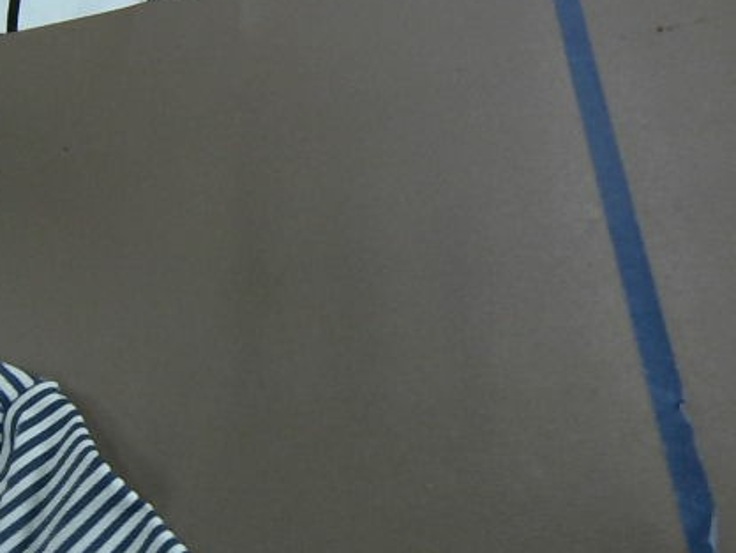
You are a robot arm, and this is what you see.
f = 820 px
- Say the depth of pixel <202, 299>.
- ~30.3 centimetres
- Pick the nearer of pixel <212, 68> and pixel <638, 327>.
- pixel <638, 327>
- Estimate the distance that separates pixel <41, 354> and pixel <6, 354>.
- ~1.4 centimetres
- Estimate depth: pixel <502, 207>.
- ~29.0 centimetres
- Which of pixel <639, 373> or pixel <6, 354> is the shorter distance from the camera?
- pixel <639, 373>
- Report the depth value at pixel <41, 354>.
- ~30.9 centimetres
